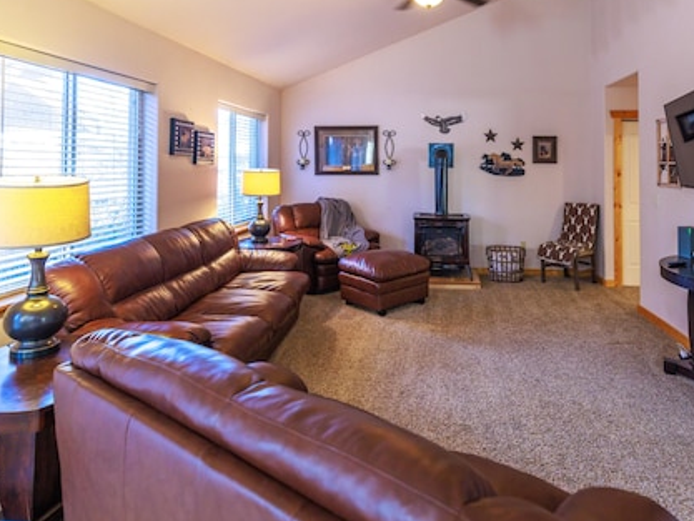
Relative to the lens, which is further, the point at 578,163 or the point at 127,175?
the point at 578,163

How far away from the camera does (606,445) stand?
7.67 ft

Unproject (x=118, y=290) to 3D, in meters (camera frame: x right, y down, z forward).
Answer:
(-1.31, 0.16, 2.65)

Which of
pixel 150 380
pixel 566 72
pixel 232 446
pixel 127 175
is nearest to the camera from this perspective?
pixel 232 446

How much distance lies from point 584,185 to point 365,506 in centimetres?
614

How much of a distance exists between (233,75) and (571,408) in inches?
182

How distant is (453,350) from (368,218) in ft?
10.8

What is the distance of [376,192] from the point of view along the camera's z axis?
6.46 m

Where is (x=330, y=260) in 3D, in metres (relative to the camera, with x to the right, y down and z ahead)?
(-0.18, -0.02, 5.19)

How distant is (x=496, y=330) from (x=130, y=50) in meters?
3.78

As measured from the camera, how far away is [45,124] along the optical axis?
9.15 ft

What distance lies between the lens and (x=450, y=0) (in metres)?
5.15

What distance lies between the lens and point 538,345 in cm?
367

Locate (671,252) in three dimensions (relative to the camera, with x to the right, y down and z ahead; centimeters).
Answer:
(283, -8, 377)

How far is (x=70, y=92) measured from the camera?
2.96 metres

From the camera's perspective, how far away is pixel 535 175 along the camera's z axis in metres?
6.03

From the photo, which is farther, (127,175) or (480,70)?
(480,70)

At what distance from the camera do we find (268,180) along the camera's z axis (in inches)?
192

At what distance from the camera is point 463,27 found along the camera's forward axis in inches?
233

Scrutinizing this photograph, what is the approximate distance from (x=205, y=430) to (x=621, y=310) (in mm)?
4656

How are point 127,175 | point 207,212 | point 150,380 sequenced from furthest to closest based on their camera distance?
1. point 207,212
2. point 127,175
3. point 150,380

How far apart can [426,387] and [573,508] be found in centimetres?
206

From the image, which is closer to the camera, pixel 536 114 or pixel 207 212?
pixel 207 212
